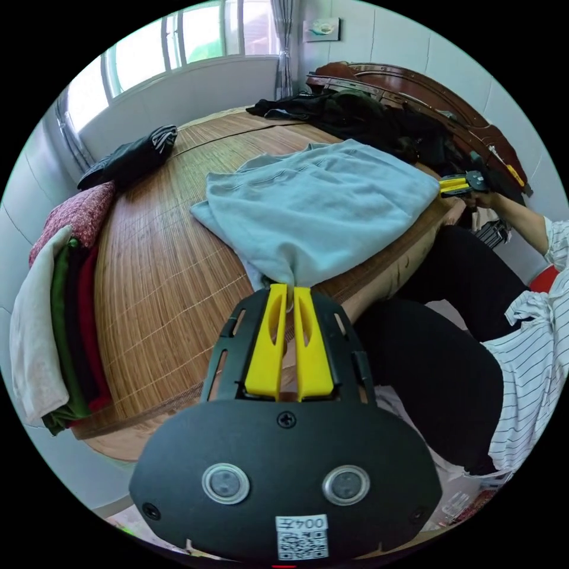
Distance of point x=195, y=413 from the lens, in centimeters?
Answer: 4.6
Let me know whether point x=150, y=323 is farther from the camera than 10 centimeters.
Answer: Yes
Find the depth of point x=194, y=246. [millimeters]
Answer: 354
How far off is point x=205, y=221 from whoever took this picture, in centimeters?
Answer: 34.8
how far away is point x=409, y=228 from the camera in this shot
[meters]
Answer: 0.374
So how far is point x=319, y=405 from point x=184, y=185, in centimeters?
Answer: 69.0
